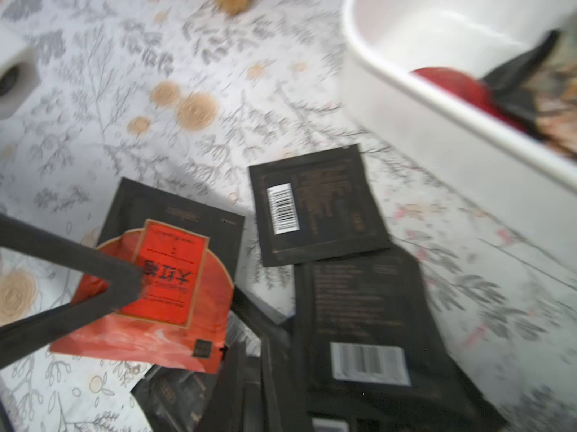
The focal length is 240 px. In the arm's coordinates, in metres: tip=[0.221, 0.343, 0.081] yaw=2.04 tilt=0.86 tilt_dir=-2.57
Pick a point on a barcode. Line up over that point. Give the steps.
Barcode: pixel (363, 363)
Going straight down, the gripper lands at: (266, 342)
Gap right in the image ≈ 0.051 m
Gap up in the image ≈ -0.007 m
Image right, in the arm's axes = (cos(yaw), sin(yaw)) = (cos(2.04), sin(2.04)) = (-0.452, 0.892)
Image up, in the arm's axes = (-sin(yaw), cos(yaw)) = (-0.892, -0.452)
Move = gap right · image right + gap up · image up = 0.051 · (-0.452, 0.892) + (-0.007) · (-0.892, -0.452) = (-0.017, 0.049) m
Target = tip + move = (0.221, 0.343) + (-0.017, 0.049) = (0.204, 0.392) m
Distance to move = √((-0.017)² + 0.049²) = 0.052 m
Lined up before moving (within 0.02 m)? 0.052 ≥ 0.02, so no
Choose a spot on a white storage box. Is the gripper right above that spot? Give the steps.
White storage box: pixel (507, 26)
Going straight down, the gripper lands at: (266, 342)
Gap right in the image ≈ 0.198 m
Gap up in the image ≈ 0.218 m
Image right, in the arm's axes = (cos(yaw), sin(yaw)) = (cos(2.04), sin(2.04)) = (-0.452, 0.892)
Image up, in the arm's axes = (-sin(yaw), cos(yaw)) = (-0.892, -0.452)
Move = gap right · image right + gap up · image up = 0.198 · (-0.452, 0.892) + 0.218 · (-0.892, -0.452) = (-0.284, 0.078) m
Target = tip + move = (0.221, 0.343) + (-0.284, 0.078) = (-0.063, 0.421) m
Distance to move = √((-0.284)² + 0.078²) = 0.295 m
Lined up (within 0.02 m)? 0.295 ≥ 0.02, so no
